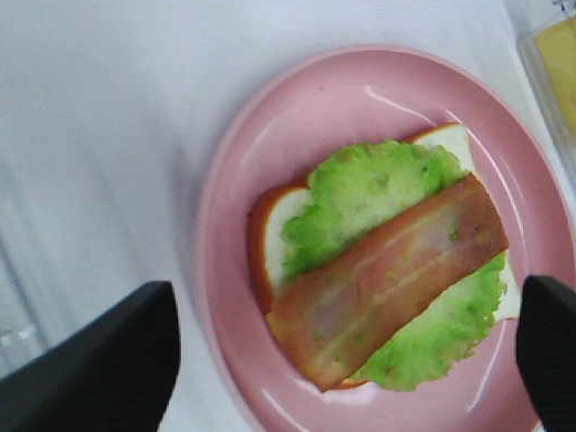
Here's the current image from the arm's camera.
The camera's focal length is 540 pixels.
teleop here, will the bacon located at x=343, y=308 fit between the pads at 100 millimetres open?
Yes.
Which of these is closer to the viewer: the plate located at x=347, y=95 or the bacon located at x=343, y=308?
The bacon, by the look of it.
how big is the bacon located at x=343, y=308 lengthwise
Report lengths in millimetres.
Estimated 123 millimetres.
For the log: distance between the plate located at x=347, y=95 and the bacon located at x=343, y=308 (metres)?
About 0.11 metres.
